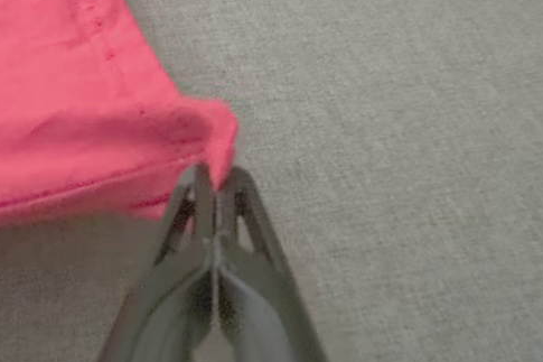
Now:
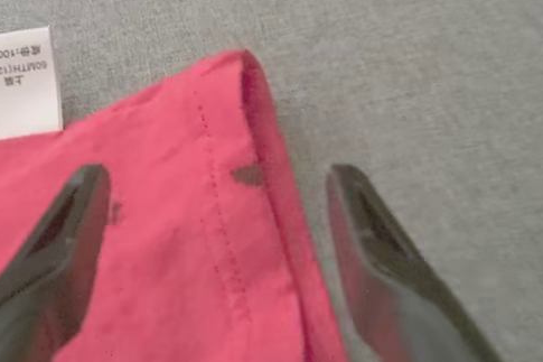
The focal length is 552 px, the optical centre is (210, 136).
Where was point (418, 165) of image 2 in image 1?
[242, 16]
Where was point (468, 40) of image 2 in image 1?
out of view
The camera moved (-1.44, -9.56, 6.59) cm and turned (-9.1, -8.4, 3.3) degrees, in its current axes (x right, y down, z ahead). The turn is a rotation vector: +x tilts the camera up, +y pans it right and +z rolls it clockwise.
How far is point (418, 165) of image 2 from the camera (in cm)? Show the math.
Same point in image 1: (242, 16)
Lens distortion: small
Corrected for the turn = (242, 16) rotated by (9.1, 8.4, -3.3) degrees = (318, -88)
Shift in y = -88 - 165 = -253 px
Pixels from centre = -88 - 136 = -224 px
Depth = (focal length * move down - pixels from centre * move ahead) / shift = (552 * (-9.56) - (-224) * 6.59) / (-253) = (-5277.12 - (-1476.16)) / (-253) = -3800.96 / (-253) = 15.0 cm
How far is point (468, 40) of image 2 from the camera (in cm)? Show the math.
Same point in image 1: out of view, so can't triangulate
Depth ≈ 17.2 cm
